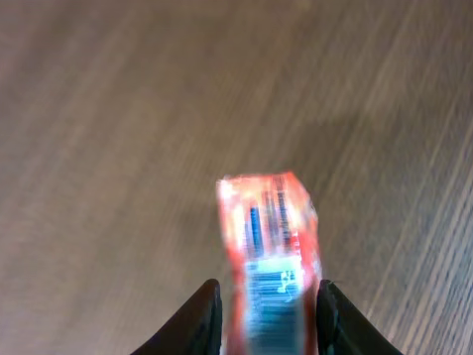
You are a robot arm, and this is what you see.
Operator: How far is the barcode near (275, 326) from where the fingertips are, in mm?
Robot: 13 mm
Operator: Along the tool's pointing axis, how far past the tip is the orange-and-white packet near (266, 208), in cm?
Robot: 0.5 cm
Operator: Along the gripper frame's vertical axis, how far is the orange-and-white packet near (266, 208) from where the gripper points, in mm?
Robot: up: 26 mm
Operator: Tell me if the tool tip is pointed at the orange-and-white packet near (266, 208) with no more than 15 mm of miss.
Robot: no
